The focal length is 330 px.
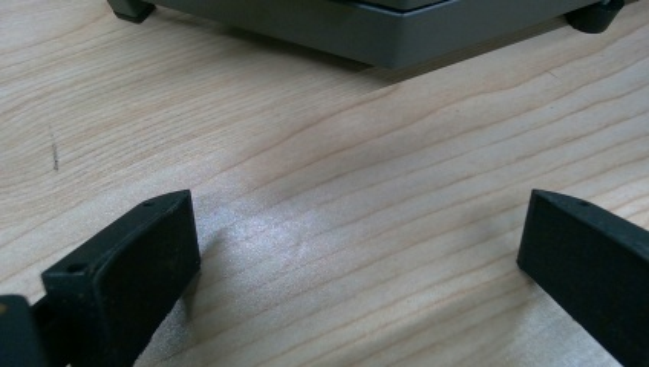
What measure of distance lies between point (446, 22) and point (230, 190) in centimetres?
12.2

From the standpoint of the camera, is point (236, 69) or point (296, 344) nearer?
point (296, 344)

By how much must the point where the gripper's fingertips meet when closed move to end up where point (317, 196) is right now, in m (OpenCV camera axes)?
(-0.013, -0.002, 0.033)

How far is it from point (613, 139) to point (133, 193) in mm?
227

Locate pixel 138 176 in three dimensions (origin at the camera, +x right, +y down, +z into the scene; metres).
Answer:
(-0.086, -0.003, 0.153)

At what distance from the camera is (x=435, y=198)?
0.146 meters

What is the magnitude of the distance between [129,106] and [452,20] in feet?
0.543

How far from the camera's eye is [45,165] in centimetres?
15.7

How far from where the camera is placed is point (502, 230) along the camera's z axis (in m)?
0.138

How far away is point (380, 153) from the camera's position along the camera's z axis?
0.157 meters

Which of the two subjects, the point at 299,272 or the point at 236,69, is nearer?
the point at 299,272

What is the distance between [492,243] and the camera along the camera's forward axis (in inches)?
5.34

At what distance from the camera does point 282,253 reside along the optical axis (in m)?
0.134

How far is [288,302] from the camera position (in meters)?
0.125

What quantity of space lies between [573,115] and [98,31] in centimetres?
27.4

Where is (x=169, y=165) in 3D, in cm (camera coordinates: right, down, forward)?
(-7.3, -0.8, 15.5)

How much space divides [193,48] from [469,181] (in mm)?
169

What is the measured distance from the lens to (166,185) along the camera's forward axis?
0.151 metres

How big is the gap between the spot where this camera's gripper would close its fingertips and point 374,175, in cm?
4.2

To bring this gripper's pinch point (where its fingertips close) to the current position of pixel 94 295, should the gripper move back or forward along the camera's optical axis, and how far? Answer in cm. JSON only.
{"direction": "back", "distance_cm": 5.6}

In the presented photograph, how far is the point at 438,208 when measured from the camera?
0.471ft

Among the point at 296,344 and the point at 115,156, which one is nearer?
the point at 296,344

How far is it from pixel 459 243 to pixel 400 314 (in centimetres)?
3.9

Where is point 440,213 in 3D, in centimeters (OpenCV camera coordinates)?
(4.9, 1.3, 14.2)

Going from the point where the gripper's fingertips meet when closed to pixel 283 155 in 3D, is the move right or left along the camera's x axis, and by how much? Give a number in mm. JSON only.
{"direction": "left", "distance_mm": 29}
